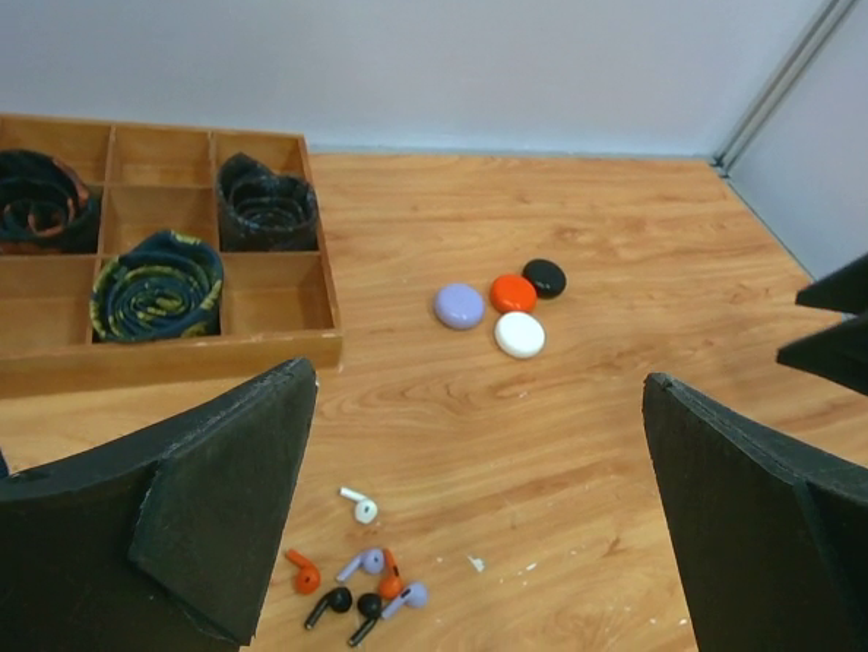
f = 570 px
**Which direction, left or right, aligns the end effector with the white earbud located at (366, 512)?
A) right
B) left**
B)

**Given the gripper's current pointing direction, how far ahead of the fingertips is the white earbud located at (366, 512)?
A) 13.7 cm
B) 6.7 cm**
B)

